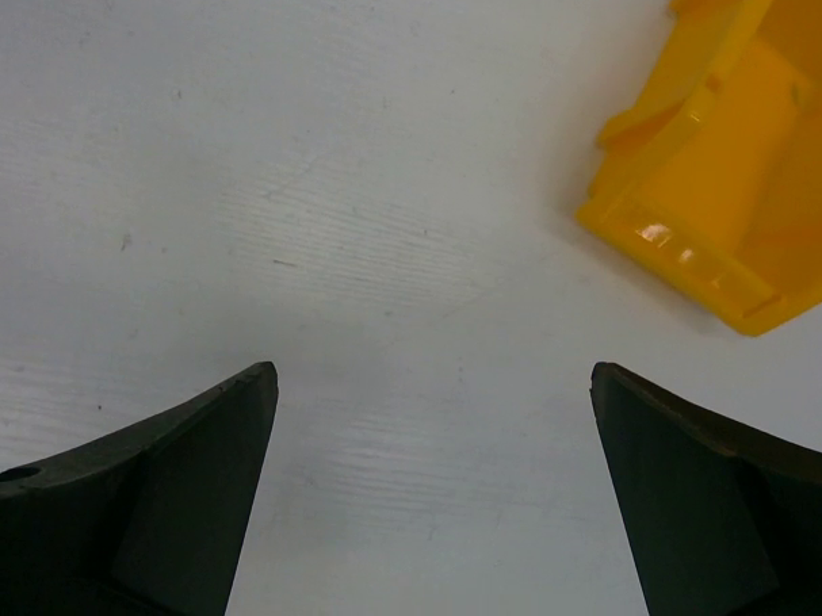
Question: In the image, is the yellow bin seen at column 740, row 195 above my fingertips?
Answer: yes

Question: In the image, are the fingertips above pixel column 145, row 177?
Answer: no

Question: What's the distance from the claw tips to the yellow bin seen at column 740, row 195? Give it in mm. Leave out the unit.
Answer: 239

